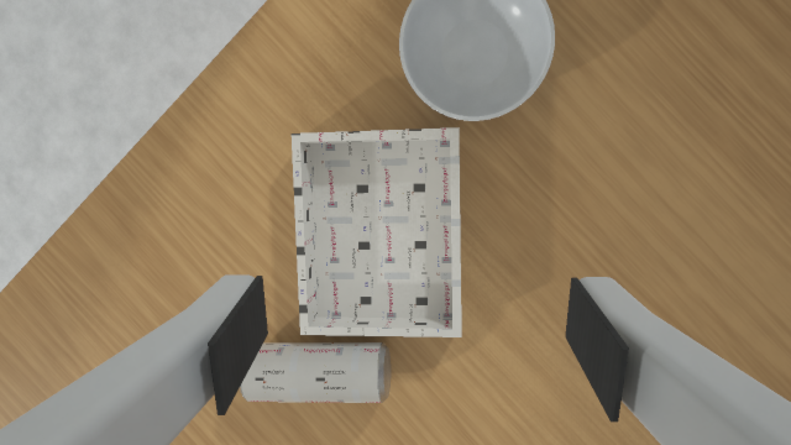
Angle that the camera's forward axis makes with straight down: 9 degrees
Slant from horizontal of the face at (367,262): 0 degrees
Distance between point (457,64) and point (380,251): 18.3 centimeters
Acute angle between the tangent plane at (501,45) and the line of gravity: 88 degrees
